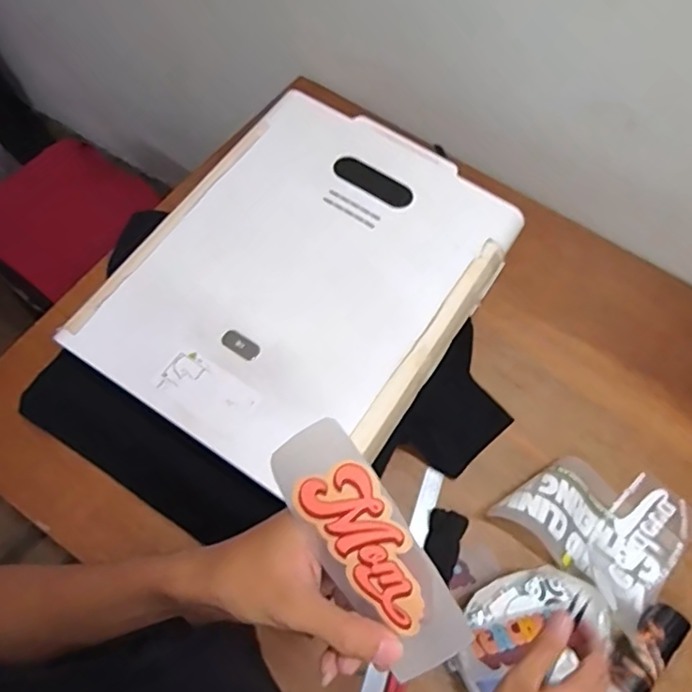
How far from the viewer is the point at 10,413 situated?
780 mm

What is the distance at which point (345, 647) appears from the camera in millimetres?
274

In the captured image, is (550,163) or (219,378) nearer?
(219,378)

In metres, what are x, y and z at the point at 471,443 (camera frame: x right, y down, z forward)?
(0.184, 0.143, 0.820)

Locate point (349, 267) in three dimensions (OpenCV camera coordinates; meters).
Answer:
(0.004, -0.101, 0.724)

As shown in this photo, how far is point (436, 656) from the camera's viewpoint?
0.279 m

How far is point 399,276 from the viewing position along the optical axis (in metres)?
0.725

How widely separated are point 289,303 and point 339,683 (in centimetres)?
46.9

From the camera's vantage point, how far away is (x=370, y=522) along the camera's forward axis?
29.3 centimetres

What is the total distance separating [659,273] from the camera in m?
1.040

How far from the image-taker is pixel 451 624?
0.910ft

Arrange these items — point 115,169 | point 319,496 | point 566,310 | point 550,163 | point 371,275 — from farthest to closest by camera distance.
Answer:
point 115,169, point 550,163, point 566,310, point 371,275, point 319,496

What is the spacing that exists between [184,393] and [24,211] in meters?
0.810

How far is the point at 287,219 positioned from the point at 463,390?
1.182 ft

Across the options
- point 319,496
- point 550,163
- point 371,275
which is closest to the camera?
point 319,496

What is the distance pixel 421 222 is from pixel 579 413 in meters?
0.391

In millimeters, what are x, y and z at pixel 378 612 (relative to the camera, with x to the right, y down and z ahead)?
(17, 141, 292)

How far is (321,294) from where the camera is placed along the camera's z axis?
709 millimetres

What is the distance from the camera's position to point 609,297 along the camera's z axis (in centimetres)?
96.6

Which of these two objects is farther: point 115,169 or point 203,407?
point 115,169

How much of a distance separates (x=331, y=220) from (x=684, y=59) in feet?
1.903

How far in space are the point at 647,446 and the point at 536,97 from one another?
0.631 meters

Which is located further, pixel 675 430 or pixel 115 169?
pixel 115 169
